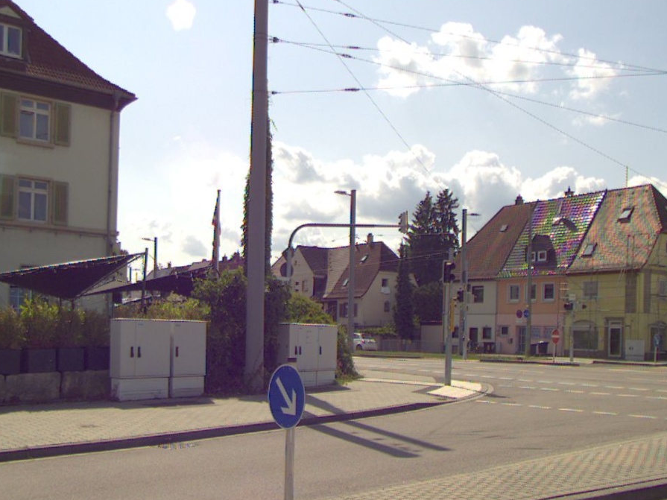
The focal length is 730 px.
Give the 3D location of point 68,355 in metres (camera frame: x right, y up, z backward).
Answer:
(-4.92, -1.85, -13.07)

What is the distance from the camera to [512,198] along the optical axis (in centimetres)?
6889

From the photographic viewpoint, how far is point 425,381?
18258 mm

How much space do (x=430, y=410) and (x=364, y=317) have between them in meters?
63.8

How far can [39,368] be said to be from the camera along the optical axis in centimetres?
1261

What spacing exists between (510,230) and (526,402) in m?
52.8

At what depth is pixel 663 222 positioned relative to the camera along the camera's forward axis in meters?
56.4

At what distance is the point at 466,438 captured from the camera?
31.3ft

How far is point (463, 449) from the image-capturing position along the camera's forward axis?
334 inches

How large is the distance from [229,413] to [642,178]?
55.3m

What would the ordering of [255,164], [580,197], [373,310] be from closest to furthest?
[255,164]
[580,197]
[373,310]

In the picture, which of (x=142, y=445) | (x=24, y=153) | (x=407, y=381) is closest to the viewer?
(x=142, y=445)

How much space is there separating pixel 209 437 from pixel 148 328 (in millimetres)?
4515

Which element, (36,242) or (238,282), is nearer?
(238,282)

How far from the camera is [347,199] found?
41.0 meters

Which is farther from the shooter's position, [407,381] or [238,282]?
[407,381]

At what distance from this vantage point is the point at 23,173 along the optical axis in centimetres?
2739

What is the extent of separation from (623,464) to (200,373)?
9.85 meters

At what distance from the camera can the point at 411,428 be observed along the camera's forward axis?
10615mm

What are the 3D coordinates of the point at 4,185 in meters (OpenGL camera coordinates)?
(-12.38, 2.35, -26.69)

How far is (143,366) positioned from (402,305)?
2209 inches

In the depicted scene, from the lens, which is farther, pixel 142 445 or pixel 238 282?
pixel 238 282

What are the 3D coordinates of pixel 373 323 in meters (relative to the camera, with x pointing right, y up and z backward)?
(3.52, -6.61, -68.12)
